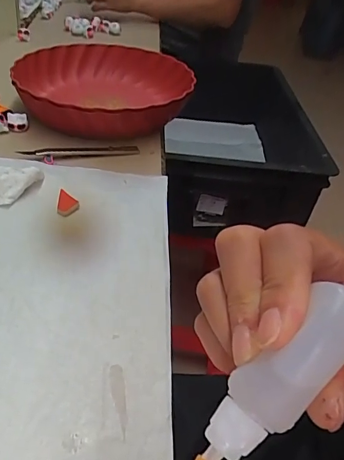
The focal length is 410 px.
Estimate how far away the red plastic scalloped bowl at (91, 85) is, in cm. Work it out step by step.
Opposite edges: (9, 73), (196, 84)
Actual size: about 25.6 cm
Apparent size = sqrt((196 - 9)^2 + (84 - 73)^2) = 187 px
Distance from the camera = focal length * actual size / apparent size = 410 * 25.6 / 187 = 56.1 cm
